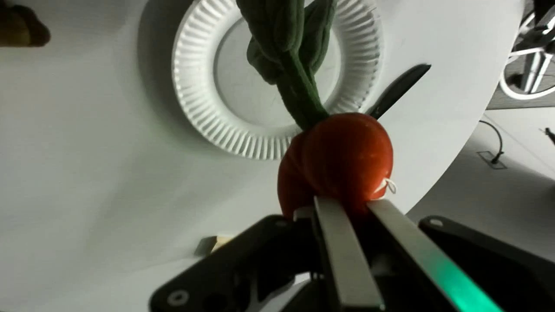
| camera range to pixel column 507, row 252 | 10.4cm |
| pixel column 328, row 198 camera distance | 13.1cm |
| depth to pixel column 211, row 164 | 41.4cm |
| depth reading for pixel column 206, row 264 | 9.6cm |
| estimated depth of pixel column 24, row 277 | 48.8cm |
